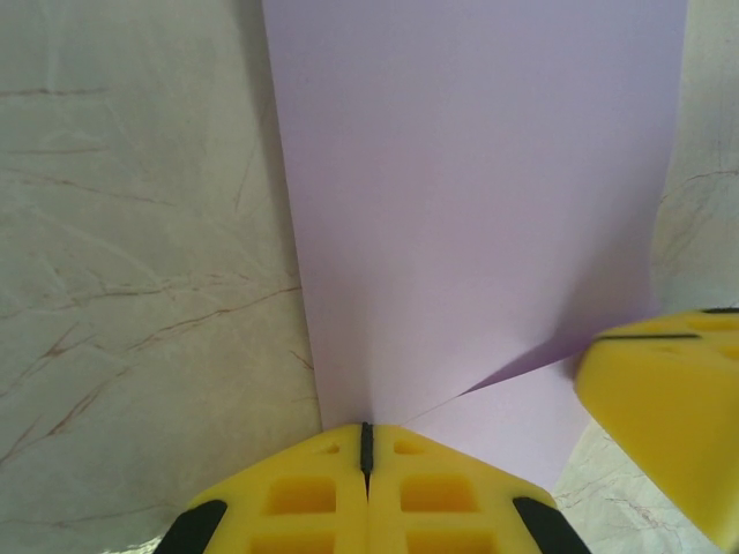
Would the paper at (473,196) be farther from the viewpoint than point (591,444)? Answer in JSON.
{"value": false}

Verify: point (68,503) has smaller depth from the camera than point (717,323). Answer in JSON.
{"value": true}

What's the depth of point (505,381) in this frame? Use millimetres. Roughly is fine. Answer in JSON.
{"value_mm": 110}

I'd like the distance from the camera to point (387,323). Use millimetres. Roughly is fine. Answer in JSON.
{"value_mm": 87}

